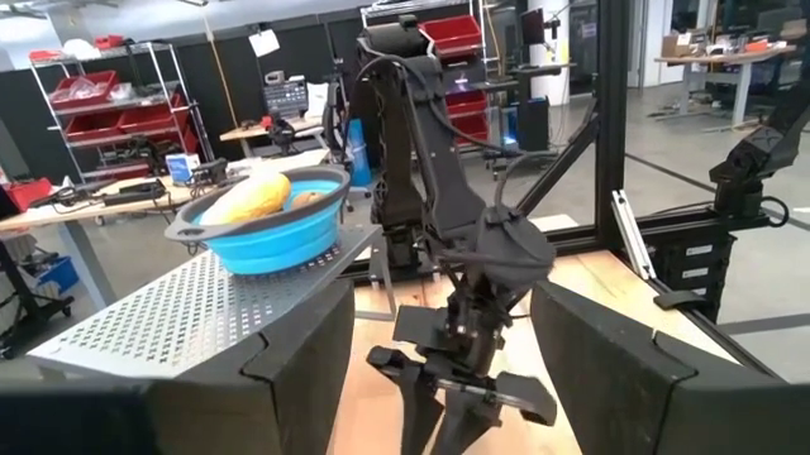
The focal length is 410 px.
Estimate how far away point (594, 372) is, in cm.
7.7
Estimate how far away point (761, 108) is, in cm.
401.0
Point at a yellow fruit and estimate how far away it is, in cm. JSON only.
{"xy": [255, 200], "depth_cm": 45.6}
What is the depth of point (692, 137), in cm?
402.0
